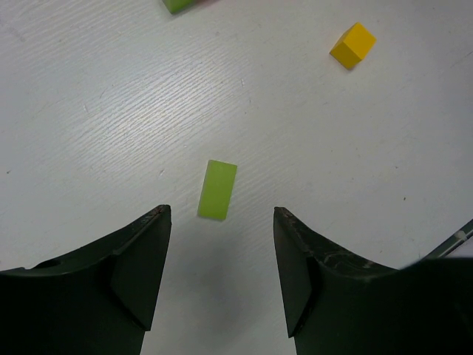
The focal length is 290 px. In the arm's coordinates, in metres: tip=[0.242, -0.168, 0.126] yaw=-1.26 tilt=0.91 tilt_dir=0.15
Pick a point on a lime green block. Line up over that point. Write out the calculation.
Lime green block: pixel (220, 173)
Going straight down, the gripper lands at: (200, 199)
Offset right in the image ≈ 0.017 m
Offset up in the image ≈ 0.024 m
Image right, in the arm's axes = (cos(yaw), sin(yaw)) = (cos(-1.26), sin(-1.26)) = (0.306, -0.952)
Image up, in the arm's axes = (-sin(yaw), cos(yaw)) = (0.952, 0.306)
Move = offset right × image right + offset up × image up = 0.017 × (0.306, -0.952) + 0.024 × (0.952, 0.306) = (0.028, -0.009) m
New position = tip + move = (0.242, -0.168) + (0.028, -0.009) = (0.270, -0.177) m
Length of the move = √(0.028² + (-0.009)²) = 0.029 m
Already lined up (within 0.02 m)? 0.029 ≥ 0.02, so no
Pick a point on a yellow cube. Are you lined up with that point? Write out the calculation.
Yellow cube: pixel (357, 41)
Going straight down, the gripper lands at: (200, 199)
Offset right in the image ≈ 0.139 m
Offset up in the image ≈ 0.144 m
Image right, in the arm's axes = (cos(yaw), sin(yaw)) = (cos(-1.26), sin(-1.26)) = (0.306, -0.952)
Image up, in the arm's axes = (-sin(yaw), cos(yaw)) = (0.952, 0.306)
Move = offset right × image right + offset up × image up = 0.139 × (0.306, -0.952) + 0.144 × (0.952, 0.306) = (0.180, -0.088) m
New position = tip + move = (0.242, -0.168) + (0.180, -0.088) = (0.422, -0.256) m
Length of the move = √(0.180² + (-0.088)²) = 0.200 m
Lined up (within 0.02 m)? 0.200 ≥ 0.02, so no
